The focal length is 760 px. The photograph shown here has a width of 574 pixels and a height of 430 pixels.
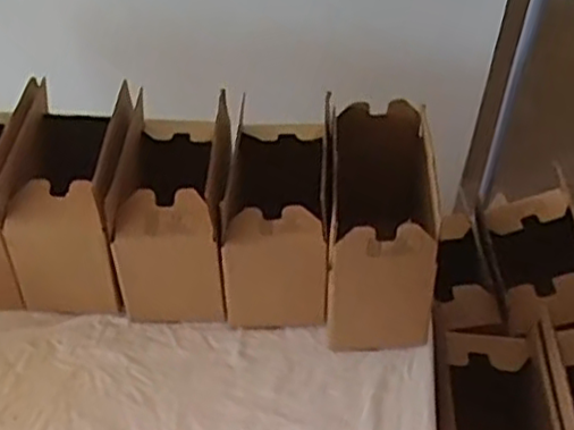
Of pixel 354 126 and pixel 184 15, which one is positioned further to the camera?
pixel 184 15

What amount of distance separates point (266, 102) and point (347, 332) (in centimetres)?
52.2

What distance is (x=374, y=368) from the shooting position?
0.804 meters

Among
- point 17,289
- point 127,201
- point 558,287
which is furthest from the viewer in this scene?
point 558,287

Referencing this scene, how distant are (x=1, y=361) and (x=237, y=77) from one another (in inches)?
22.71

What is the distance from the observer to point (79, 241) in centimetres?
76.5

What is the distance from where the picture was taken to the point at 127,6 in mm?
1114

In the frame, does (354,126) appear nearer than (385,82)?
Yes

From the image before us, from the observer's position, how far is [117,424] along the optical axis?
0.749 m

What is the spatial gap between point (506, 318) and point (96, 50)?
74.4cm

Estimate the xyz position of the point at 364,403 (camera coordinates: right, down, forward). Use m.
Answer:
(0.078, 0.190, 0.773)

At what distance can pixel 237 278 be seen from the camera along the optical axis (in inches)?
30.88

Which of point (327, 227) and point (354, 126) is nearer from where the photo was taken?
point (327, 227)

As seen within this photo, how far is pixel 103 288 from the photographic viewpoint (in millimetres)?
814

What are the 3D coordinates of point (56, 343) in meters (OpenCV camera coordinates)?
(-0.253, 0.141, 0.825)

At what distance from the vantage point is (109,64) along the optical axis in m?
1.233

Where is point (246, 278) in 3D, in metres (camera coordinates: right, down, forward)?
(-0.041, 0.065, 0.780)

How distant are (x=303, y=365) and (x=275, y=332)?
52 millimetres

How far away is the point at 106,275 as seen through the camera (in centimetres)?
79.7

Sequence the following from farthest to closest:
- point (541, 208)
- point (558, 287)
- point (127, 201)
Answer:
point (541, 208) > point (558, 287) > point (127, 201)

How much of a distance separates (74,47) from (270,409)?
72.5 cm

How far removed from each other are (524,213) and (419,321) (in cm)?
39.3

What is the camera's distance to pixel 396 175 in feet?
2.954
